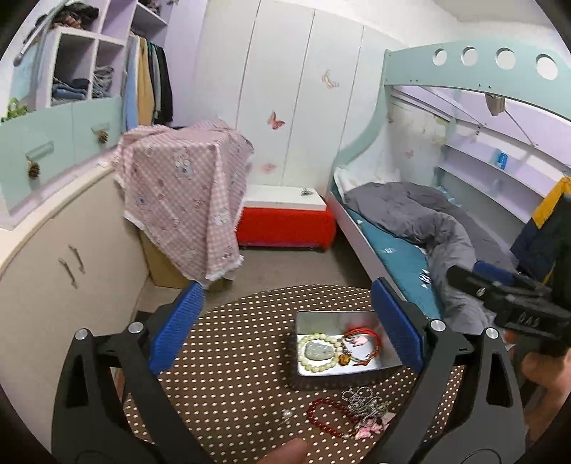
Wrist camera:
What's the distance from my viewpoint to pixel [231, 341], in centimeters? 27.6 centimetres
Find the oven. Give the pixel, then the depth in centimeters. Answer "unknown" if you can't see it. unknown
In terms of distance from the camera, does the grey duvet exceed pixel [244, 239]? (Y/N)
Answer "unknown" if you can't see it. N
Where in the image can you see a brown polka-dot table? Answer "unknown" if you can't see it. [232, 357]
Compute the depth of pixel [249, 111] in camera coordinates. Report lengths in centimeters. 137.6 centimetres
